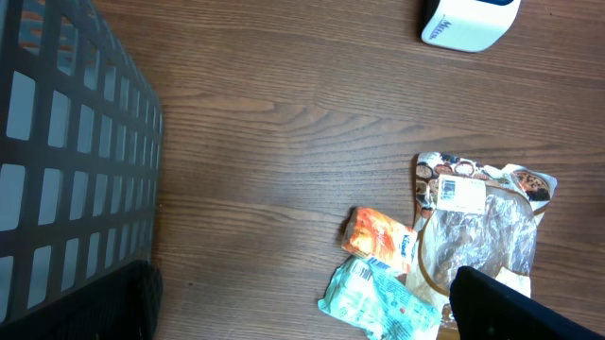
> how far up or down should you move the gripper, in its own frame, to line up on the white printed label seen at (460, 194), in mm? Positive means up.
-102
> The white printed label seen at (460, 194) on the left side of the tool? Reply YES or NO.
NO.
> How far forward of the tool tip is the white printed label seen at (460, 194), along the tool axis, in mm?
225
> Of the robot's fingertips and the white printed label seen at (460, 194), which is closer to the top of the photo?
The white printed label seen at (460, 194).
